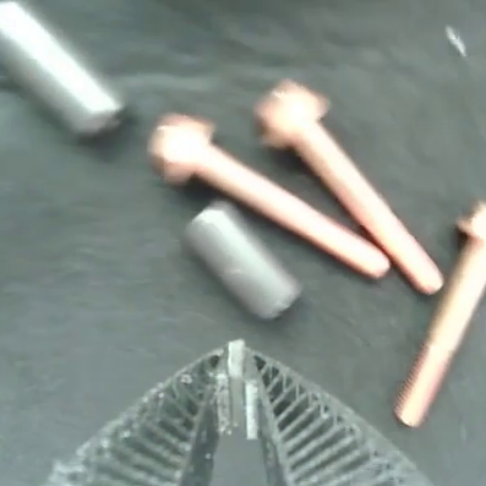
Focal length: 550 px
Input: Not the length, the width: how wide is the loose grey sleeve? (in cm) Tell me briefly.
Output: Just about 1.6 centimeters.
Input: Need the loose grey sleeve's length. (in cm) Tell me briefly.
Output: 3.9 centimeters.
